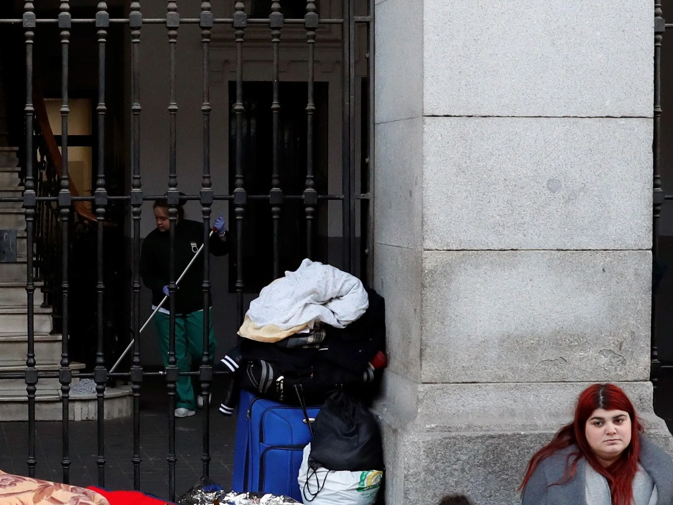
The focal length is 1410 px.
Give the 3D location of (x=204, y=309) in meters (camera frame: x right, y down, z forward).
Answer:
(-0.76, 0.33, 8.03)

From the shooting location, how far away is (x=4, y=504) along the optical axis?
17.8 ft

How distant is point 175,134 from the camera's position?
7208 millimetres

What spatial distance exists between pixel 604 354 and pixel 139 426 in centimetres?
237

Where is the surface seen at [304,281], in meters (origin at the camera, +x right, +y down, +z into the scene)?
(-0.15, 0.13, 6.42)

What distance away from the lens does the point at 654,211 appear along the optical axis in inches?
264

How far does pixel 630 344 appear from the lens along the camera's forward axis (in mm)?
6253

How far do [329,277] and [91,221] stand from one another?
3685mm

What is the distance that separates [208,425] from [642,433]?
1789mm

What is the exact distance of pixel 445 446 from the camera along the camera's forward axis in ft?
19.7

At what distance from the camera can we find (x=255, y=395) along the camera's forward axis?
6.36 m

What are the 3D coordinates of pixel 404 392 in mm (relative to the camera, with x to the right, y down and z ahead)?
(280, 600, 6181)

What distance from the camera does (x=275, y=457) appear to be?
630 cm

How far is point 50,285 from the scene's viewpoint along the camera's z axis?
37.5ft

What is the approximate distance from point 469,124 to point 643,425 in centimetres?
143

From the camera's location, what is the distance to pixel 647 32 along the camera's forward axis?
620 centimetres

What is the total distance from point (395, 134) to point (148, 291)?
610 cm

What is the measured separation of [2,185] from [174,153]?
5609 millimetres
